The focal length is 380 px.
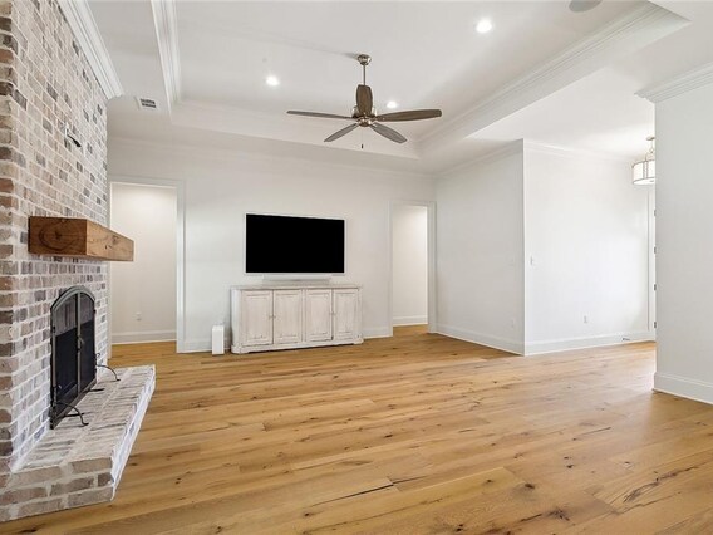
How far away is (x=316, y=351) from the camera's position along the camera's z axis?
5.16 metres

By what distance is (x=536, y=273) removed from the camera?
4.86m

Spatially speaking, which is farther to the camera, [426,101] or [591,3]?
[426,101]

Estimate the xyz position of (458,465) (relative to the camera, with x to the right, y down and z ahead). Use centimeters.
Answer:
(57, 109, 206)

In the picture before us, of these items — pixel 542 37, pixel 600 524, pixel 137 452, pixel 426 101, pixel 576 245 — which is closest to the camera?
pixel 600 524

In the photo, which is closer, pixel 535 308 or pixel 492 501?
pixel 492 501

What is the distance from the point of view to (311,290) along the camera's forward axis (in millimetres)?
5362

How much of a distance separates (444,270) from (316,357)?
2787 millimetres

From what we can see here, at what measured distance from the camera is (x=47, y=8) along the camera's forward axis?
2182 millimetres

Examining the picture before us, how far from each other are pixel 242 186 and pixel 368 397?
12.0ft

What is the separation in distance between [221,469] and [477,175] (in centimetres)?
504

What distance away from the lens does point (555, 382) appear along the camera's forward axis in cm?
356

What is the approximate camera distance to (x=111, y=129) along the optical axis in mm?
4625

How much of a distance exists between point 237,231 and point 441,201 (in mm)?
3382

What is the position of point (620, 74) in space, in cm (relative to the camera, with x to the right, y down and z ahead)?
(229, -166, 315)

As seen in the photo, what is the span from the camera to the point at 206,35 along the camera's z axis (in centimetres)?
322

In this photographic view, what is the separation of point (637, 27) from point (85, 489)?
4.49m

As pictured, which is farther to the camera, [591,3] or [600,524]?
[591,3]

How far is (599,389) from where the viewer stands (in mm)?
3317

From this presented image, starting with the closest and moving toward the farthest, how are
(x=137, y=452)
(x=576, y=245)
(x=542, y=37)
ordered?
1. (x=137, y=452)
2. (x=542, y=37)
3. (x=576, y=245)

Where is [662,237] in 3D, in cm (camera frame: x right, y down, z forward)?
(283, -27, 335)

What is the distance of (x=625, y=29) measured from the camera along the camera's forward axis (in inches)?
110

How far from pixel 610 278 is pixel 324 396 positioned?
4619 millimetres
